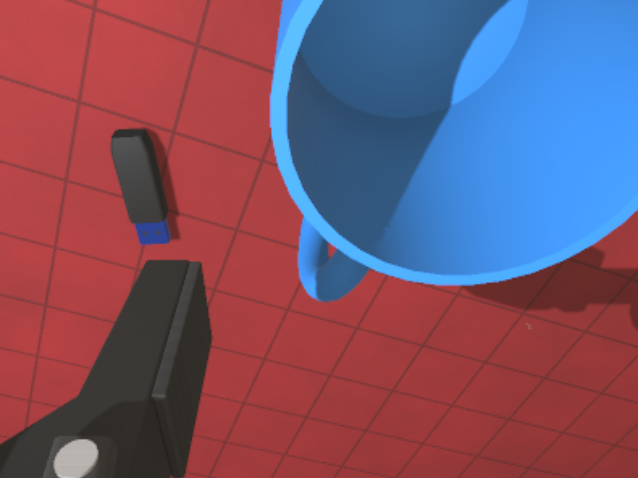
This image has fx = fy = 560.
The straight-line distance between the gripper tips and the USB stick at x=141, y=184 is 143 millimeters.
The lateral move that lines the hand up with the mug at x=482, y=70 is 37 millimeters right.
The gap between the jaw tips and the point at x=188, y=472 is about 279 millimeters.
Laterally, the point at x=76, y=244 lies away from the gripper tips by 122 millimeters left.
